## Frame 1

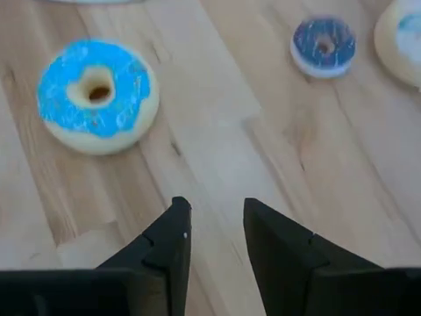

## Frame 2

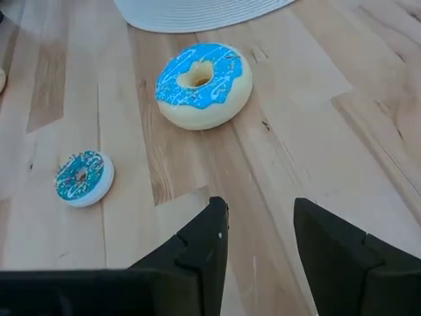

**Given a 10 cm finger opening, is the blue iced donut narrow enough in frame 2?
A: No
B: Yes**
B

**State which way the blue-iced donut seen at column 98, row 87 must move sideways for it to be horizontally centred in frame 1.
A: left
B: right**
B

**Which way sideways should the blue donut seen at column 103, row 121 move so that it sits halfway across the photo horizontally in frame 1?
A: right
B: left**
A

